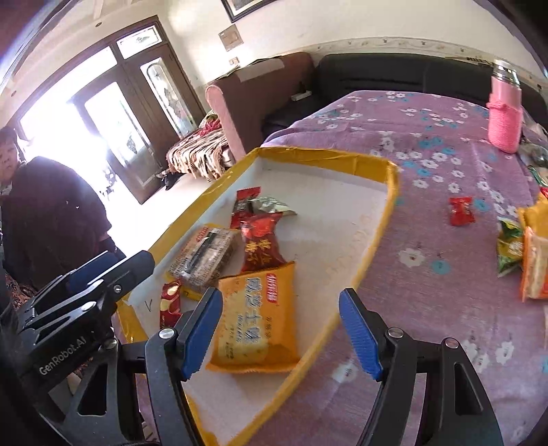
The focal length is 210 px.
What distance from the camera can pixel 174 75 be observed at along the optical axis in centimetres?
213.6

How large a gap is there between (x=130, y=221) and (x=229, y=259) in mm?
2823

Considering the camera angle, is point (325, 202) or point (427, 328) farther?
point (325, 202)

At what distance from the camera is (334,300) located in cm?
17.0

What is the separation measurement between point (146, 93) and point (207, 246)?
10.328ft

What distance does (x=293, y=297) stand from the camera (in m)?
0.17

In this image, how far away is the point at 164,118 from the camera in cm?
233.7

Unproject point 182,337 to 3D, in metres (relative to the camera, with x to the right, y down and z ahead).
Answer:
(-0.038, 0.039, 0.069)

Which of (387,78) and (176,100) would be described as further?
(176,100)

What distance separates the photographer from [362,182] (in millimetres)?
246

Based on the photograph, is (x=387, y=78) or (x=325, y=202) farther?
(x=387, y=78)

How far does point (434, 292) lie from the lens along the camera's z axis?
5.65 inches

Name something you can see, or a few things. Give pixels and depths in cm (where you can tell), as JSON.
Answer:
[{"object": "brown cereal bar", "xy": [204, 257], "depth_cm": 22.5}, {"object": "red candy", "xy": [460, 211]}, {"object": "yellow biscuit pack", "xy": [254, 319], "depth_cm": 16.0}, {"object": "dark red packet", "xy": [260, 242], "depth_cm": 20.3}, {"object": "pink bottle", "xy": [505, 113]}]

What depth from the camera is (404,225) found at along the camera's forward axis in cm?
19.7

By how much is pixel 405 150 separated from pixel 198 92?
338.5 centimetres

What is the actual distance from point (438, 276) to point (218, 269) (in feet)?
0.73

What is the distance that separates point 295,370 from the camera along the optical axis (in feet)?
0.36

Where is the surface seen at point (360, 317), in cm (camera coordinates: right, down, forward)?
(3.8, 3.8, 8.8)
